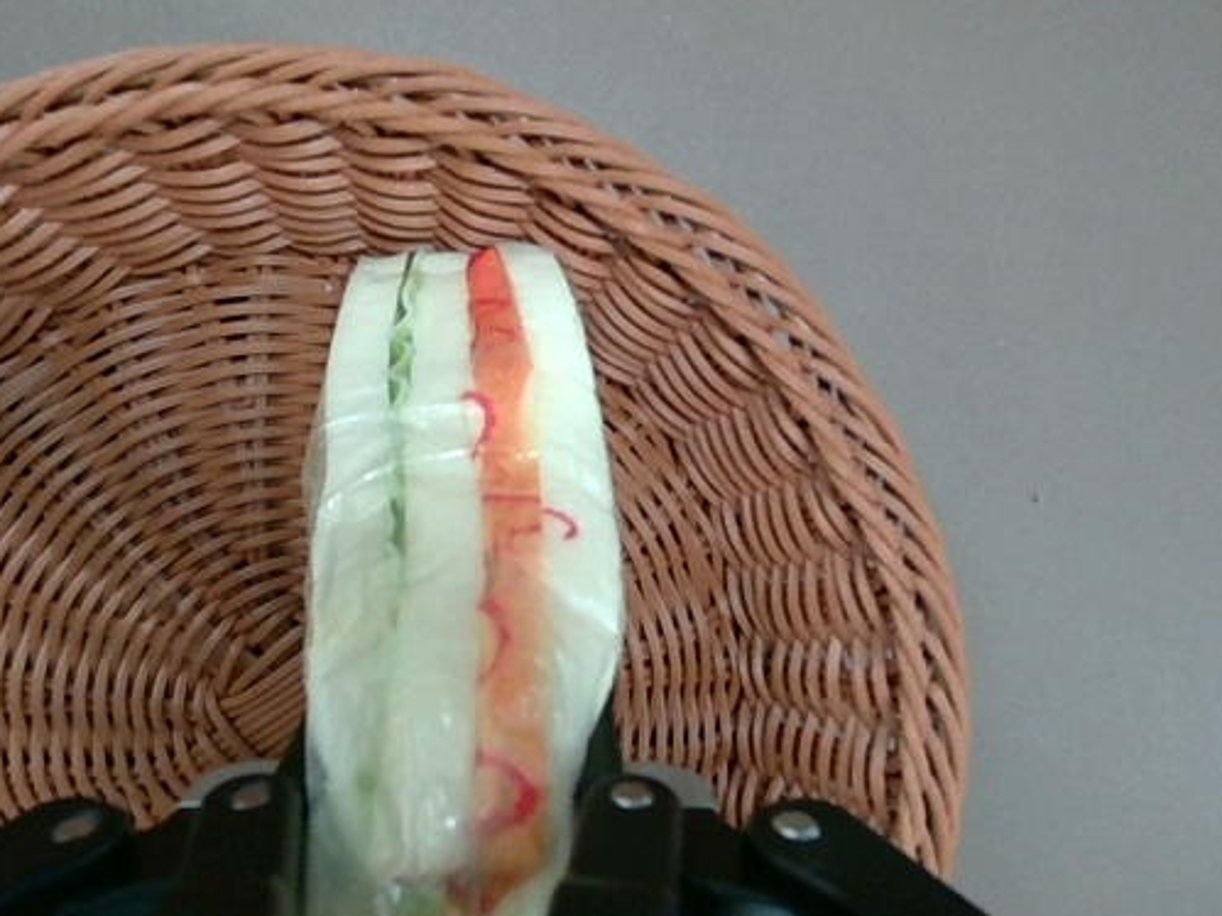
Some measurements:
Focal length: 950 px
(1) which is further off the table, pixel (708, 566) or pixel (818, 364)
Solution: pixel (818, 364)
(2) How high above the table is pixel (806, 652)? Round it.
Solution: 3 centimetres
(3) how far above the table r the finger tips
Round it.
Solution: 9 centimetres
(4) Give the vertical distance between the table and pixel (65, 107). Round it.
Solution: 6 centimetres
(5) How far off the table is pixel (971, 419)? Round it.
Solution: 0 centimetres
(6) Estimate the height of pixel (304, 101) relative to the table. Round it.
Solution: 6 centimetres
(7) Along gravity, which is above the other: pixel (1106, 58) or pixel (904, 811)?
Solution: pixel (904, 811)
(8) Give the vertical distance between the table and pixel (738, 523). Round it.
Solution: 2 centimetres
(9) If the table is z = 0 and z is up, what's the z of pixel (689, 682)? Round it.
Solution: 2 centimetres
